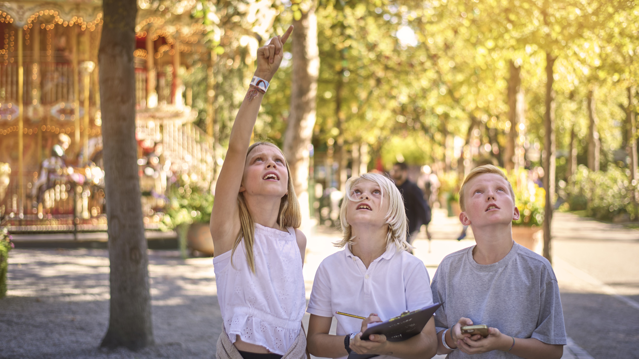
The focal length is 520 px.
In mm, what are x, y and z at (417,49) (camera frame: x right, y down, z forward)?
(3141, -4146, 16734)

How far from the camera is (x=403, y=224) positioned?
249 centimetres

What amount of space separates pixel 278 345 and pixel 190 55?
17.6 metres

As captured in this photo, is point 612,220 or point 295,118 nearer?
point 295,118

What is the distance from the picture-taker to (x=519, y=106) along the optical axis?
12.4m

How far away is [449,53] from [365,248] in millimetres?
16189

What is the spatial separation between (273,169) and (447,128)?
2557 cm

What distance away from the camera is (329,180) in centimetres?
3541

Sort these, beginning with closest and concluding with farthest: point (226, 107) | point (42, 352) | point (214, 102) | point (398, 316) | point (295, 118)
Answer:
point (398, 316) → point (42, 352) → point (295, 118) → point (214, 102) → point (226, 107)

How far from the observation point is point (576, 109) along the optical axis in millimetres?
34500

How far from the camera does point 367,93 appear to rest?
1852 centimetres

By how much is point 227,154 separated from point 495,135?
27558mm

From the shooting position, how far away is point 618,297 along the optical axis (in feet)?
25.6

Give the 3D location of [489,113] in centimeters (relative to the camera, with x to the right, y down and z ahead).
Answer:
(587, -227, 1803)

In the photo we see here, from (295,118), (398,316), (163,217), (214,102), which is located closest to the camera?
(398,316)

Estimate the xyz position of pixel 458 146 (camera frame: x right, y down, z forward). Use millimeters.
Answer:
(11759, -2808, 44281)

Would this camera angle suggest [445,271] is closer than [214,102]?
Yes

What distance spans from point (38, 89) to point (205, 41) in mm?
10321

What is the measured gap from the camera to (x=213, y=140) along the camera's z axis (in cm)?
1928

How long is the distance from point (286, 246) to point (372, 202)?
0.45 m

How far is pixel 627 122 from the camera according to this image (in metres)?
26.6

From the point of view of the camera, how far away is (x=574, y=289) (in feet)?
27.2

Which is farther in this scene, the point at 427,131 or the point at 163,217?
the point at 427,131
